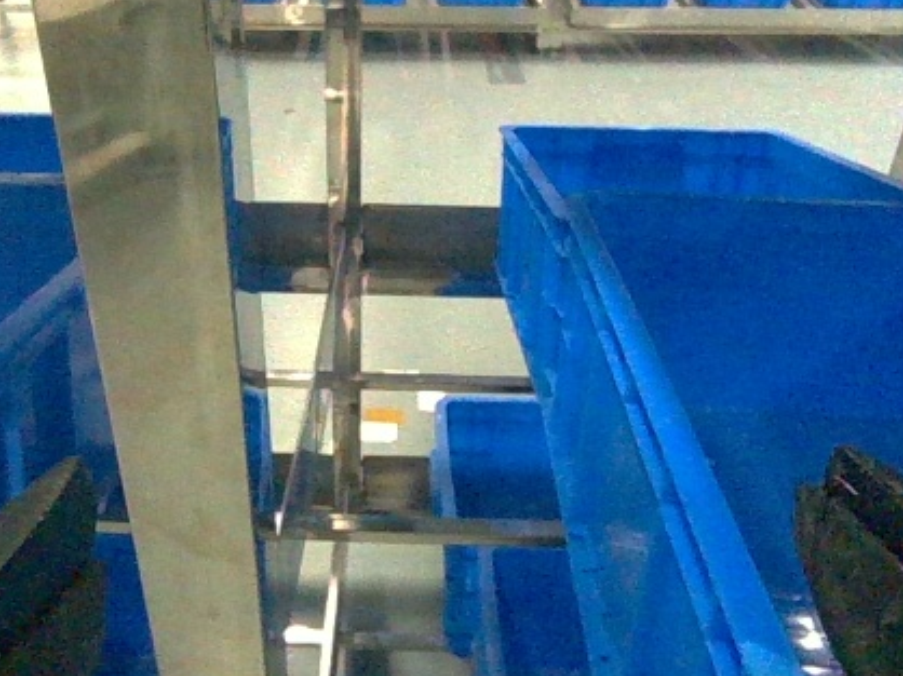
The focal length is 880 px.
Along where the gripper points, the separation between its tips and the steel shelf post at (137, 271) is 10.7 centimetres.
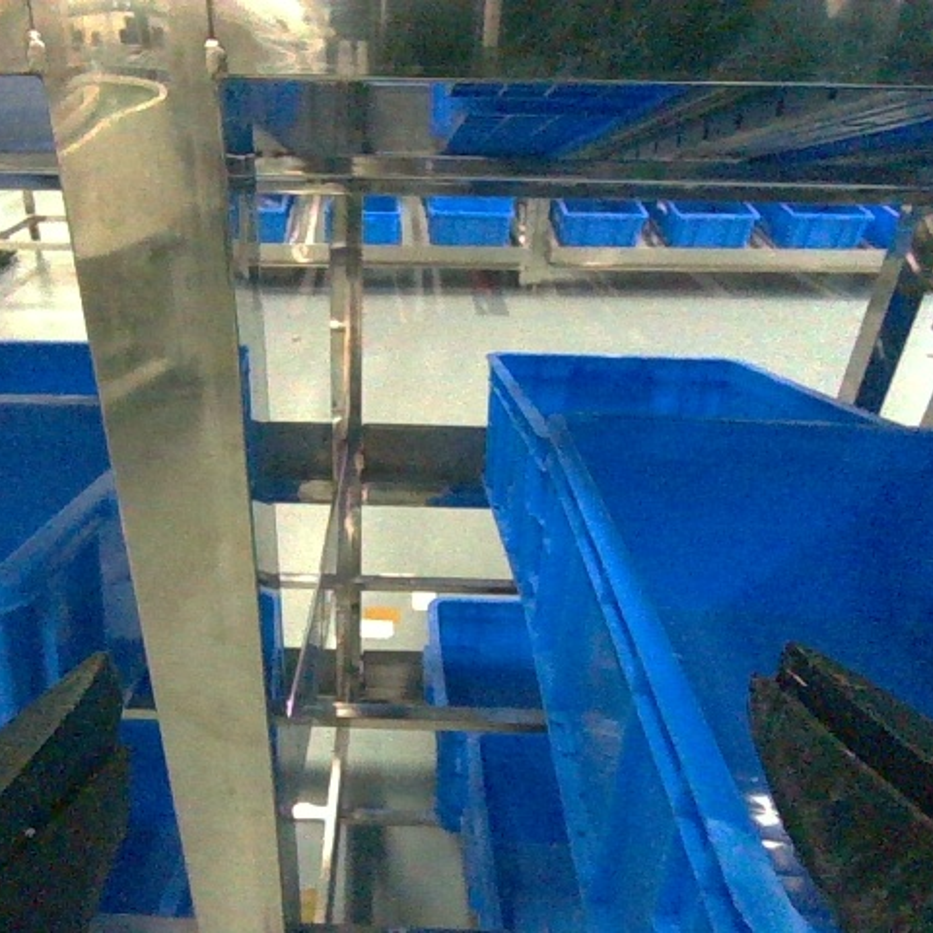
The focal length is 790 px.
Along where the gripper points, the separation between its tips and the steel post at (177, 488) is 10.9 centimetres.
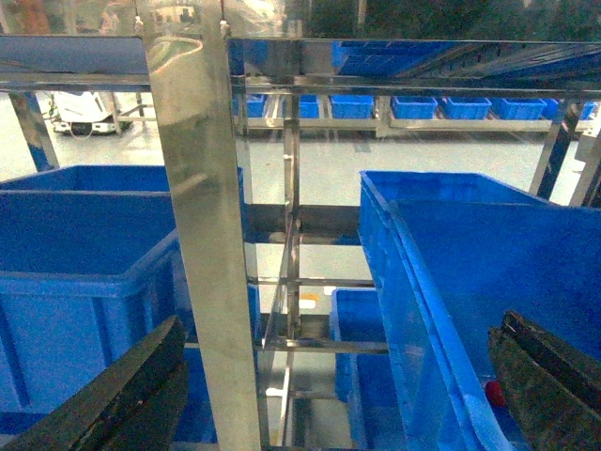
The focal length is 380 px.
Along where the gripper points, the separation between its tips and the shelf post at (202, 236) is 10.8 centimetres.
